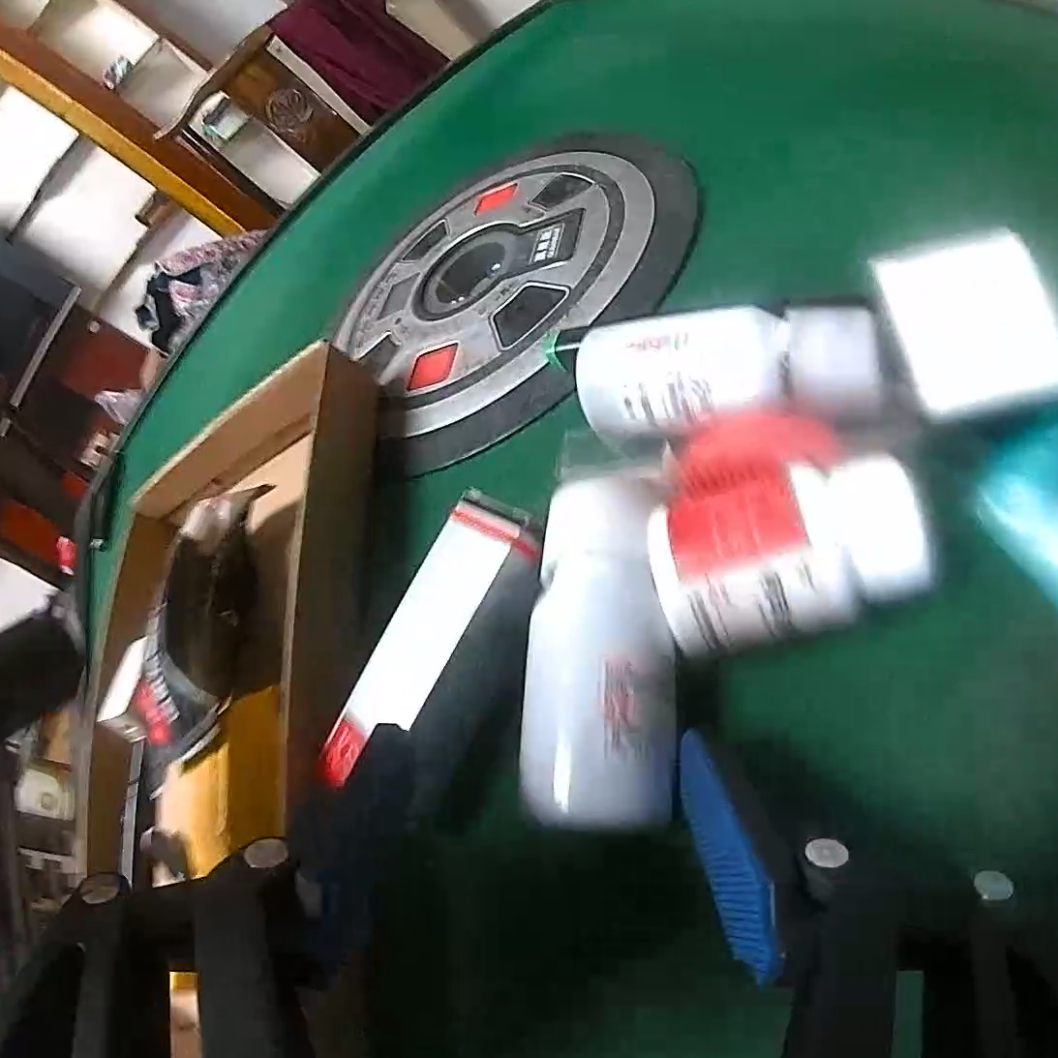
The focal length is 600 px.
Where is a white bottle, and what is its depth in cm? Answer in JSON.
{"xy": [597, 729], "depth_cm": 11.4}
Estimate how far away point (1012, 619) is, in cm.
10.1
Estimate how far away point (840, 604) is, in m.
0.103
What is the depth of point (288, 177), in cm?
155.6
